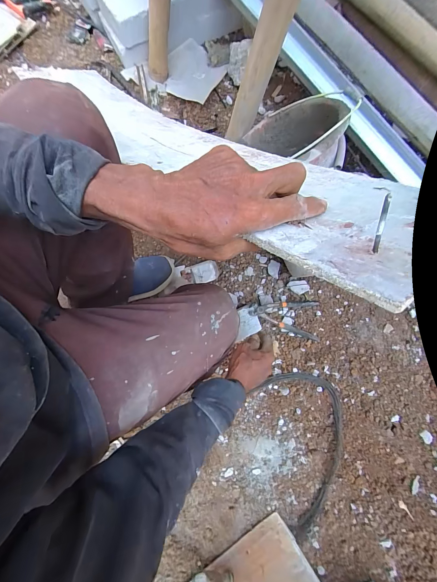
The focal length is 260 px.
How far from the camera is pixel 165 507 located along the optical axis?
0.318m

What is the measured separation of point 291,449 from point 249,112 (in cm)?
87.1

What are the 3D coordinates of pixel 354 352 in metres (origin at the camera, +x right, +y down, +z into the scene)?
(0.369, 0.168, 0.707)

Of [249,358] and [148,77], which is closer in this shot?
[249,358]

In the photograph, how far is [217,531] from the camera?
639mm

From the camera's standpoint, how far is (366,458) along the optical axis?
2.166 ft

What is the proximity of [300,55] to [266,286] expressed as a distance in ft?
2.117

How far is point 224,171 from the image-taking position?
0.737 feet

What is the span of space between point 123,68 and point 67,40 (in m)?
0.246

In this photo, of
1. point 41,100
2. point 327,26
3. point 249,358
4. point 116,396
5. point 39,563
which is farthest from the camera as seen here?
point 327,26

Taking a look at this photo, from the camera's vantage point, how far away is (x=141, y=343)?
16.42 inches

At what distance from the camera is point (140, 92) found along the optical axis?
0.878 metres

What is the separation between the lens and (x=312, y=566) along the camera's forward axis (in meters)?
0.612

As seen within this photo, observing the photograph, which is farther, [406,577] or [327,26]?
[327,26]

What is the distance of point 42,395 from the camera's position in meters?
0.258

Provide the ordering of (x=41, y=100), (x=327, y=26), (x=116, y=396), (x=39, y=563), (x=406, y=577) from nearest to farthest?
(x=39, y=563), (x=41, y=100), (x=116, y=396), (x=406, y=577), (x=327, y=26)

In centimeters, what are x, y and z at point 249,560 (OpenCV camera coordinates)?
(7.1, 62.7, 60.6)

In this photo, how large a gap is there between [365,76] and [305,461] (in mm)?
1000

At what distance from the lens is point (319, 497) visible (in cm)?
64.1

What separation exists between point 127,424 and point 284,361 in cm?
43.4

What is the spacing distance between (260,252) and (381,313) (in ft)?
1.242

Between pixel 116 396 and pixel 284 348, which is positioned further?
pixel 284 348

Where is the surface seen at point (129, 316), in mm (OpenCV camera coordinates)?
(-149, 42, 438)
